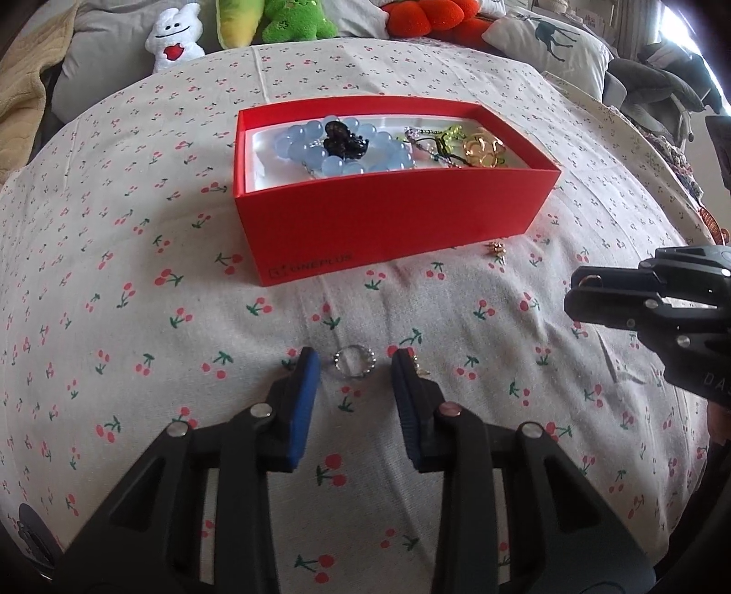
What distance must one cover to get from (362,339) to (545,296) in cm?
11.3

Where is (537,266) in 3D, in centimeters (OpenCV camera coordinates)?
(11.7, -1.3, 15.0)

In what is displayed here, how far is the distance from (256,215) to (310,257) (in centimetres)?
3.6

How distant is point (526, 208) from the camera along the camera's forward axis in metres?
0.144

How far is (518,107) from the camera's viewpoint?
0.323 m

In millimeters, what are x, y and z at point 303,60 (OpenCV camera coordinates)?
(-67, -307, 283)

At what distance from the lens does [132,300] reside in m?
0.117

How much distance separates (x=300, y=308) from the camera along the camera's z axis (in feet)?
0.416

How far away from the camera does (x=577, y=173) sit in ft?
0.742

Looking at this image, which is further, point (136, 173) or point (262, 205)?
point (136, 173)

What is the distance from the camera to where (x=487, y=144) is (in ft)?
0.498

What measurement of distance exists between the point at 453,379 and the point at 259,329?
8.9 centimetres

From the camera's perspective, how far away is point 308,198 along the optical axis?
0.326 ft

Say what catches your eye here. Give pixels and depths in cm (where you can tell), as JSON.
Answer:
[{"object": "silver ring", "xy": [353, 362]}, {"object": "red box", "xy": [392, 224], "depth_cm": 12.4}, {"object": "small gold earring", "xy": [415, 358]}, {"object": "blue bead bracelet", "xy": [338, 145]}]

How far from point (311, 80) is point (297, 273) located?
28.5cm

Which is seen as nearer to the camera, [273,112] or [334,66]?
[273,112]

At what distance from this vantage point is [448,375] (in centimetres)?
11.5

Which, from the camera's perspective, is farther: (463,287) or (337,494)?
(463,287)
